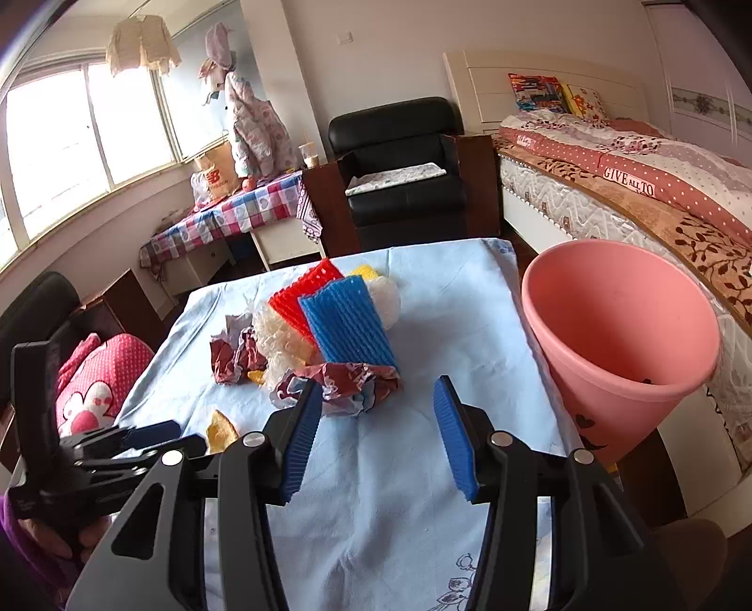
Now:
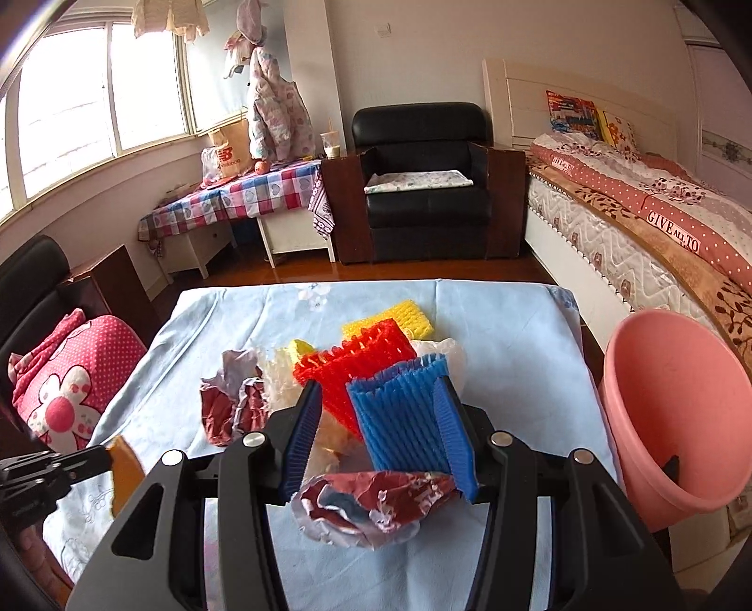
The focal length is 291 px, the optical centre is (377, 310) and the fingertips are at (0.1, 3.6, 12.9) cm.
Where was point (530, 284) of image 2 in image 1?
[469, 239]
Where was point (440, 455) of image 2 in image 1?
[374, 352]
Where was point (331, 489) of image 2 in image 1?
[297, 379]
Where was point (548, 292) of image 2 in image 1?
[482, 242]
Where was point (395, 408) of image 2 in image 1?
[331, 311]
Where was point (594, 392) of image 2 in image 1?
[515, 306]
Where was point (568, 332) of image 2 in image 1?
[496, 267]
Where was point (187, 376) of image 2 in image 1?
[199, 350]
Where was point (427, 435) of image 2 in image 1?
[357, 332]
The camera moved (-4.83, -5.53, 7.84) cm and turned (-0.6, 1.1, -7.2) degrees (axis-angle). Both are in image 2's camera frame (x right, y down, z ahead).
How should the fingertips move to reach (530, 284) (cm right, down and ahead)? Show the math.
Match in image 1: (469, 239)
Lens distortion: too large to triangulate
Depth by eye ≈ 30.0 cm
Right of the camera ≈ 17.6 cm
Down from the camera ≈ -3.0 cm
Offset = (right, down, depth) - fingertips = (17.6, -3.0, 30.0) - (0.1, 3.6, 12.9) = (17.5, -6.6, 17.1) cm
Between the fingers? no
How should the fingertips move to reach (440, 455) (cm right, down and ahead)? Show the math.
Match in image 1: (374, 352)
Lens distortion: too large to triangulate
Depth by eye ≈ 14.9 cm
Right of the camera ≈ 3.6 cm
Down from the camera ≈ 8.3 cm
Offset = (right, down, depth) - fingertips = (3.6, 8.3, 14.9) - (0.1, 3.6, 12.9) = (3.5, 4.7, 2.0) cm
Between the fingers? no
